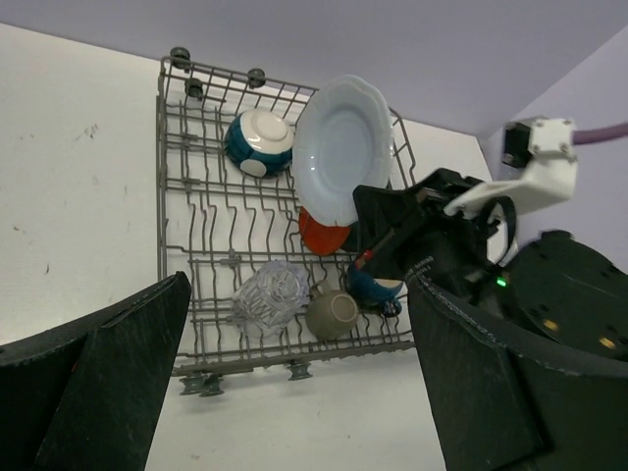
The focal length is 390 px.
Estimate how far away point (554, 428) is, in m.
0.060
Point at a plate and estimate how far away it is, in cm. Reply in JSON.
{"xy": [343, 136], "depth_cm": 38.7}
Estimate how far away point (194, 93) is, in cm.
62.4
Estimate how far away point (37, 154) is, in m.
0.508
